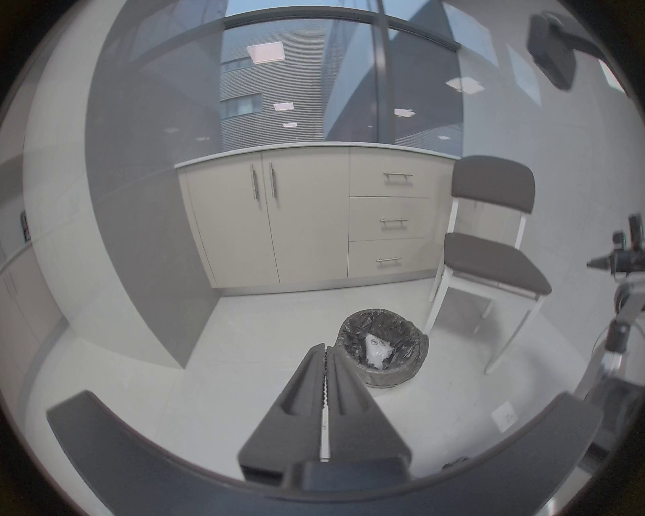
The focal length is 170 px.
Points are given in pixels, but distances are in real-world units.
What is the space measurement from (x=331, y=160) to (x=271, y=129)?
2.431ft

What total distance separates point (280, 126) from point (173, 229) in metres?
0.99

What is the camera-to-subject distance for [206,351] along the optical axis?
652 millimetres

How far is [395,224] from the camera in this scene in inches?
33.41

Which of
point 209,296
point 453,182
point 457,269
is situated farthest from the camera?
point 209,296

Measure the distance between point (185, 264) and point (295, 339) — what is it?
630 mm

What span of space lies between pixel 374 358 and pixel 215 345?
2.334ft

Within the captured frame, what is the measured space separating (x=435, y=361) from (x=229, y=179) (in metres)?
1.18

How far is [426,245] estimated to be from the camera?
92.3 cm

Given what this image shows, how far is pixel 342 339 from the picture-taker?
46.6 centimetres

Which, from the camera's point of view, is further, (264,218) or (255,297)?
(255,297)

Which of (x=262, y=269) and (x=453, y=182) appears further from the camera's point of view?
(x=262, y=269)

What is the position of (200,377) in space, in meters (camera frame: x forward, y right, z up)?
(0.534, -0.510, -0.494)

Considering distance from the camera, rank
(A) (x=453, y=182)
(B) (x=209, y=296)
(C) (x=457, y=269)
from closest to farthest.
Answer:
(C) (x=457, y=269) → (A) (x=453, y=182) → (B) (x=209, y=296)

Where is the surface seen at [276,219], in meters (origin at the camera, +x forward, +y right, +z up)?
(0.782, -0.216, 0.181)

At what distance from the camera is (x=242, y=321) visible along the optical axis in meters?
0.84

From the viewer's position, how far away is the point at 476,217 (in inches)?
33.95

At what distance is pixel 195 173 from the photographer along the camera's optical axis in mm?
629

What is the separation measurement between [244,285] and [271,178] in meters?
0.60

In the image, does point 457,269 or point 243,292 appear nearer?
point 457,269

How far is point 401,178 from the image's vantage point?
2.422ft

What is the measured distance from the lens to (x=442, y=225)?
87.1 cm

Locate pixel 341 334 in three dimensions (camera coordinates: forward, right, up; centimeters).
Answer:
(47.9, 5.5, -22.3)
